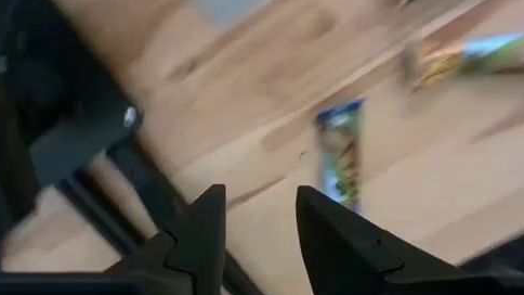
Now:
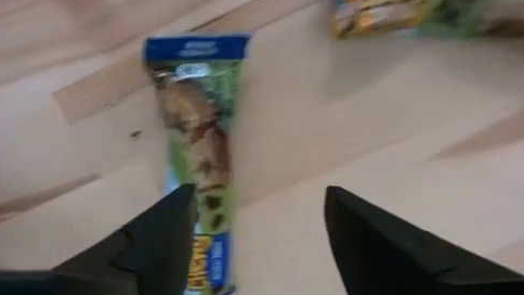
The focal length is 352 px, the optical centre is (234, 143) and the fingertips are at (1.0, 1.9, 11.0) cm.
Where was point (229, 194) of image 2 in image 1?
[359, 177]
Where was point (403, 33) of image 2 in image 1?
[446, 81]
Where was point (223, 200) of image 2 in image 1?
[358, 179]
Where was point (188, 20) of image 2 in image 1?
[329, 91]
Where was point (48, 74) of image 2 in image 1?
[258, 129]
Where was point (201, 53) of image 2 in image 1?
[342, 110]
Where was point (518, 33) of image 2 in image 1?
[510, 71]
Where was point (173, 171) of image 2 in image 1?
[332, 171]
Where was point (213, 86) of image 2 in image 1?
[350, 126]
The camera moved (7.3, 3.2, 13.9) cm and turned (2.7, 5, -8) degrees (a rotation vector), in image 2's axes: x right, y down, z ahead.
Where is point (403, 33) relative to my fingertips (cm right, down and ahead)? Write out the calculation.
In image 1: (446, 81)
Lens distortion: small
With the camera's turn undone = (446, 81) rotated by (-2.7, -5, 8) degrees = (410, 127)
Parallax in y = 127 - 33 = 94 px
Pixels from centre = 127 - 143 = -16 px
Depth = (focal length * move down - pixels from centre * move ahead) / parallax = (352 * 3.2 - (-16) * 13.9) / 94 = (1126.4 - (-222.4)) / 94 = 1348.8 / 94 = 14.3 cm
Right of the camera = (x - centre x) * depth / focal length = (403 - 234) * 14.3 / 352 = 6.9 cm
Down from the camera = (y - centre y) * depth / focal length = (33 - 143) * 14.3 / 352 = -4.5 cm
Offset = (right, down, depth) - fingertips = (6.9, -4.5, 14.3) - (1.0, 1.9, 11.0) = (5.9, -6.4, 3.3) cm
Between the fingers? no
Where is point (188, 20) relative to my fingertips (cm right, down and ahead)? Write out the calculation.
In image 1: (329, 91)
Lens distortion: small
With the camera's turn undone = (329, 91) rotated by (-2.7, -5, 8) degrees = (301, 120)
Parallax in x = 301 - 188 = 113 px
Pixels from centre = 301 - 234 = 67 px
Depth = (focal length * move right - pixels from centre * move ahead) / parallax = (352 * 7.3 - 67 * 13.9) / 113 = (2569.6 - 931.3) / 113 = 1638.3 / 113 = 14.5 cm
Right of the camera = (x - centre x) * depth / focal length = (188 - 234) * 14.5 / 352 = -1.9 cm
Down from the camera = (y - centre y) * depth / focal length = (20 - 143) * 14.5 / 352 = -5.1 cm
Offset = (right, down, depth) - fingertips = (-1.9, -5.1, 14.5) - (1.0, 1.9, 11.0) = (-2.9, -7.0, 3.5) cm
Between the fingers? no
